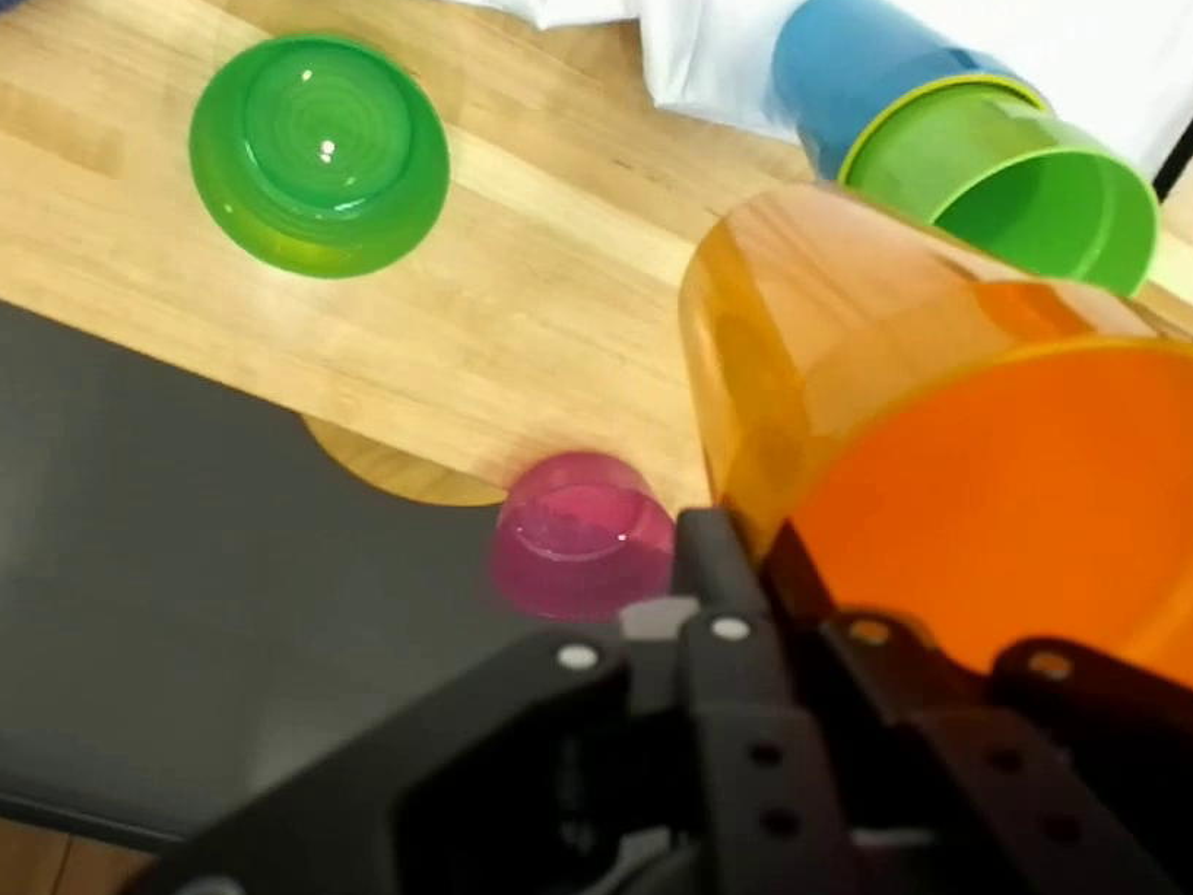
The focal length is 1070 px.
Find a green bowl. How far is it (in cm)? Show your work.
Location: (319, 155)
Edges: (189, 156), (449, 156)
Span in the image = 449 - 189 = 260 px
True span ≈ 11.8 cm
Distance = focal length · true span / span in the image = 1070 · 11.8 / 260 = 48.6 cm
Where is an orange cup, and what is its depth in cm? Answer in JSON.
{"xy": [1103, 488], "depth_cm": 20.8}
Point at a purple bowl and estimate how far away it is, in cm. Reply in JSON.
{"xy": [584, 538], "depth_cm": 70.1}
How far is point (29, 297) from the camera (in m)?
0.575
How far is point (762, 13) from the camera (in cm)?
50.4
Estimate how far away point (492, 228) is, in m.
0.568
